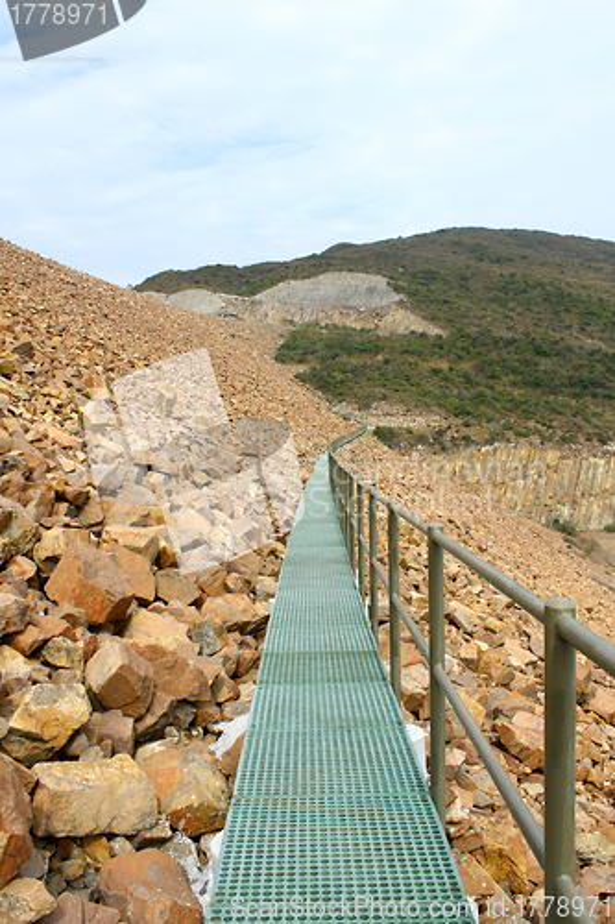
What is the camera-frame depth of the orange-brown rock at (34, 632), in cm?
321.9
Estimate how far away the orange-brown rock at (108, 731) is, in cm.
295.6
